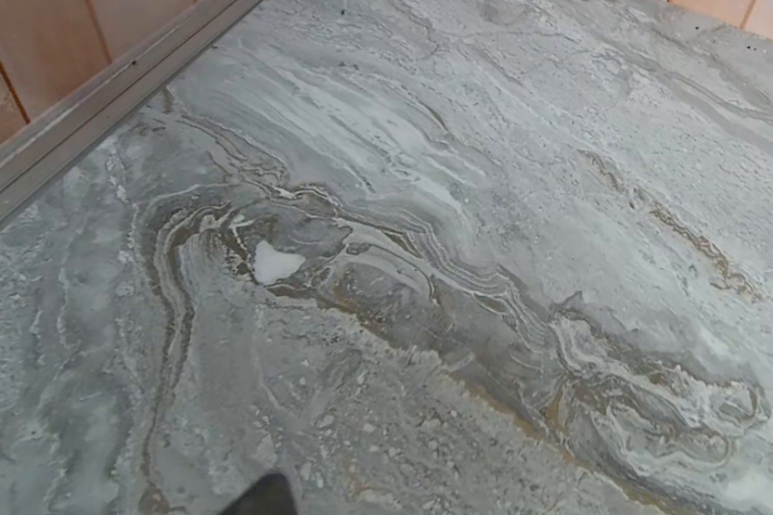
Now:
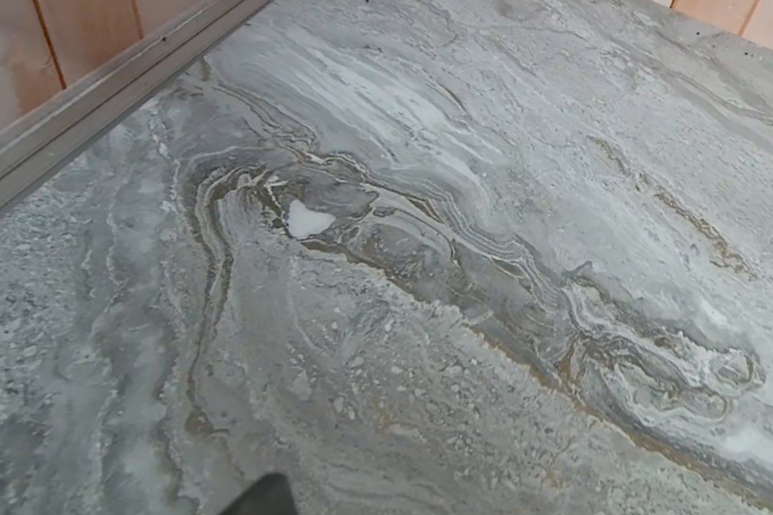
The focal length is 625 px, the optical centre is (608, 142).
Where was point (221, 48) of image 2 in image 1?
[185, 75]
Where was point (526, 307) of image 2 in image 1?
[511, 348]
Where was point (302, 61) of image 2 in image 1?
[272, 85]
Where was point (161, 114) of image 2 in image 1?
[119, 153]
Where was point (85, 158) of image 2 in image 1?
[37, 207]
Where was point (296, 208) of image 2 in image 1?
[263, 250]
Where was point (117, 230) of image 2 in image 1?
[69, 287]
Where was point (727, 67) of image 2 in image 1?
[729, 63]
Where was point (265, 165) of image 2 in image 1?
[231, 204]
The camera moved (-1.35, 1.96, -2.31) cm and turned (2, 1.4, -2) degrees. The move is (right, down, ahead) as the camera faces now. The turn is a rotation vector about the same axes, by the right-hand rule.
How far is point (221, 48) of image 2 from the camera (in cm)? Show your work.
In image 1: (185, 75)
Lens distortion: small
Without the rotation = (185, 75) rotated by (-2, -1.4, 2) degrees = (166, 81)
Parallax in x = 166 - 221 = -55 px
Pixels from centre = 166 - 608 = -442 px
Depth = (focal length × move right - pixels from centre × move ahead) / parallax = (625 × (-1.35) - (-442) × (-2.31)) / (-55) = (-843.75 - 1021.02) / (-55) = -1864.77 / (-55) = 33.9 cm
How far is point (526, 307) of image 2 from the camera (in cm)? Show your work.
In image 1: (511, 348)
Lens distortion: small, but non-square pixels can throw off triangulation
Depth ≈ 29.0 cm
